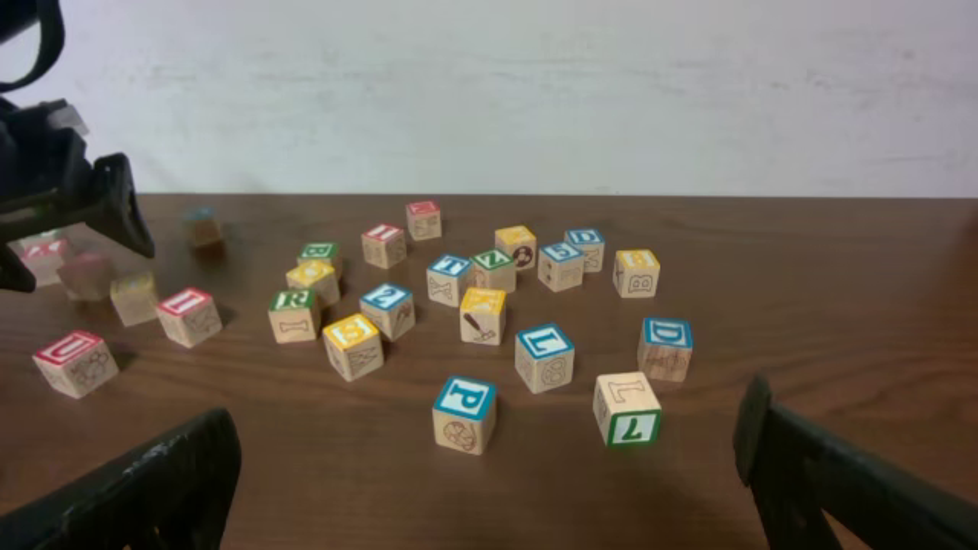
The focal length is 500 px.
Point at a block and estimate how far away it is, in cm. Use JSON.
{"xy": [463, 411], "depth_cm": 28.1}
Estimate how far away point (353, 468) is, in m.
0.287
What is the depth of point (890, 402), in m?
0.324
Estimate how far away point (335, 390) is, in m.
0.340
